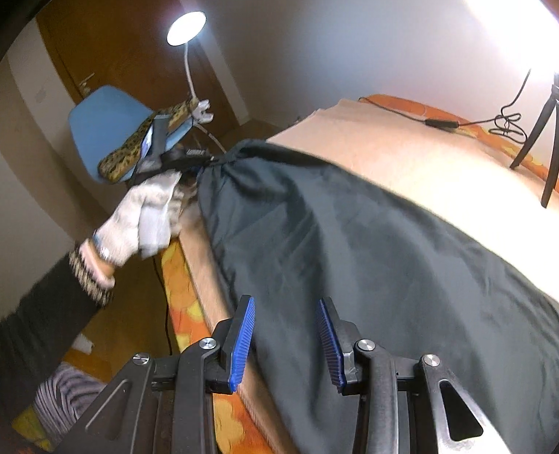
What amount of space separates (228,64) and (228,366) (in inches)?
66.41

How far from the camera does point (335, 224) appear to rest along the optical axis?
250 millimetres

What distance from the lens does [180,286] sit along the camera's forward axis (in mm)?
271

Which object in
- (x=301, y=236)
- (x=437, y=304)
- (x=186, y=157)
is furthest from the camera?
(x=186, y=157)

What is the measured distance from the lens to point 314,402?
0.452ft

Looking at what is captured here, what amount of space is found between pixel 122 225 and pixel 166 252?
8.9 centimetres

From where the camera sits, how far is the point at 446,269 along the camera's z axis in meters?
0.166

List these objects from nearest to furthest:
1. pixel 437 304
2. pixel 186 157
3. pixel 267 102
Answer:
pixel 437 304, pixel 186 157, pixel 267 102

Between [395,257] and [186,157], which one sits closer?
[395,257]

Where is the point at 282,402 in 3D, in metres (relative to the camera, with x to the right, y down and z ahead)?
(0.002, 0.139, 0.142)

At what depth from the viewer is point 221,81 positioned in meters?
1.355

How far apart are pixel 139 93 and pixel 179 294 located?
1.523 m

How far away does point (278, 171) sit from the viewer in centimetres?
34.0

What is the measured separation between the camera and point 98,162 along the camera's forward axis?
0.685 m

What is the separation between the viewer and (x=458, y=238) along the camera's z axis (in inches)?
7.14

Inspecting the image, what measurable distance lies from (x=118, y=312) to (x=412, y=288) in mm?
1244

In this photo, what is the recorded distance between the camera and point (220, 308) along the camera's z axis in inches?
9.05

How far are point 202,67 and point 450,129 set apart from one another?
5.138 feet

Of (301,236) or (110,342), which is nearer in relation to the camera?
(301,236)

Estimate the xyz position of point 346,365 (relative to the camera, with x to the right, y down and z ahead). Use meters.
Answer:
(0.024, 0.048, 0.067)

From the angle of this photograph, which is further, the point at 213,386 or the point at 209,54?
the point at 209,54

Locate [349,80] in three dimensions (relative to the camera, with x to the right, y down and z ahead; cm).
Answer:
(21.1, -45.3, 56.7)
